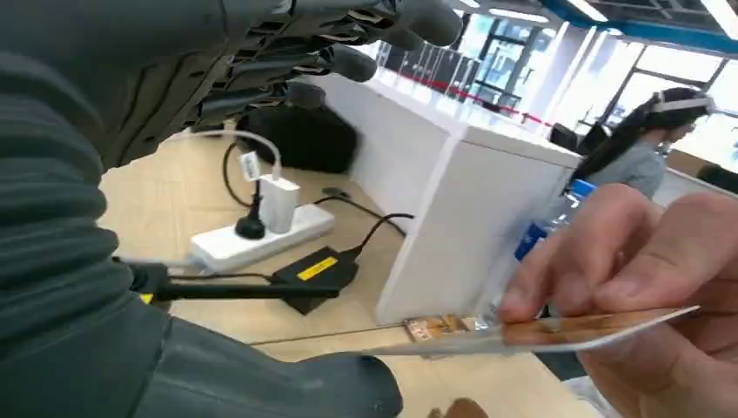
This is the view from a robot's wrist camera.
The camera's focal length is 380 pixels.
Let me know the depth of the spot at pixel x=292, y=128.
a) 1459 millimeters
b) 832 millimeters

b

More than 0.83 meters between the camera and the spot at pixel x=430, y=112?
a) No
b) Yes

a

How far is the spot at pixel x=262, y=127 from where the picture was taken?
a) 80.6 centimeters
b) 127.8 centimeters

a

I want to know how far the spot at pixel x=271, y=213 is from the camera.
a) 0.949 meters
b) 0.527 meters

b

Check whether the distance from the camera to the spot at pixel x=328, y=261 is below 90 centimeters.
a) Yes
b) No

a

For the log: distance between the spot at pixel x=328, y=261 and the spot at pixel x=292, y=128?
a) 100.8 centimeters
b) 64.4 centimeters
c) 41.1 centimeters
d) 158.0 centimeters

c

